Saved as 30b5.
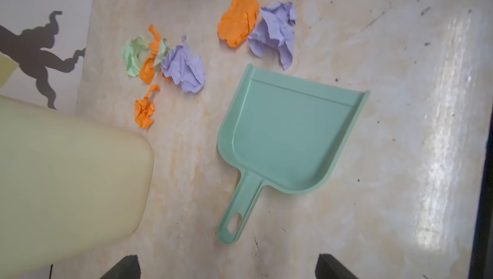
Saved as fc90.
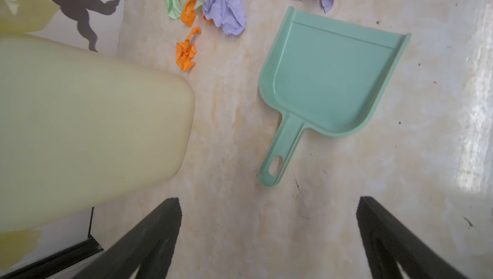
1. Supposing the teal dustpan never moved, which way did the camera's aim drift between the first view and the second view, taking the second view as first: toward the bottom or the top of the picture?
the top
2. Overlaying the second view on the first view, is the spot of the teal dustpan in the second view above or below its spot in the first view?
above
